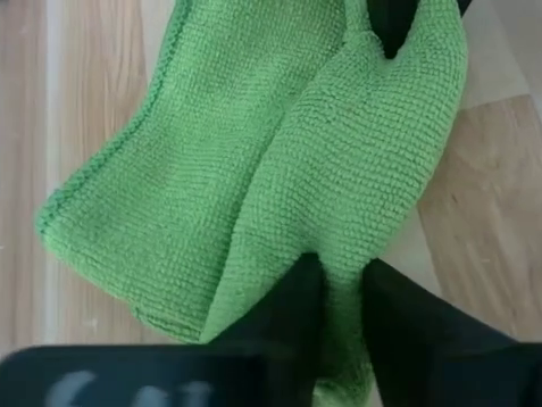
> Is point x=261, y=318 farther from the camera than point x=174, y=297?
no
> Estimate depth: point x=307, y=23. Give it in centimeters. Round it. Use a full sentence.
From the look of it, point x=307, y=23 is 12 cm from the camera.
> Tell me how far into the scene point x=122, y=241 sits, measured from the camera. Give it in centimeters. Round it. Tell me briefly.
The camera is separated from point x=122, y=241 by 11 cm.
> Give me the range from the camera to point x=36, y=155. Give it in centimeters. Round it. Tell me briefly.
From the lens, point x=36, y=155 is about 12 cm away.
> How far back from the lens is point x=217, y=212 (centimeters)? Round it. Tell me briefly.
Along the camera's viewing axis, point x=217, y=212 is 11 cm out.
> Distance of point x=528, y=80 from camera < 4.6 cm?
no
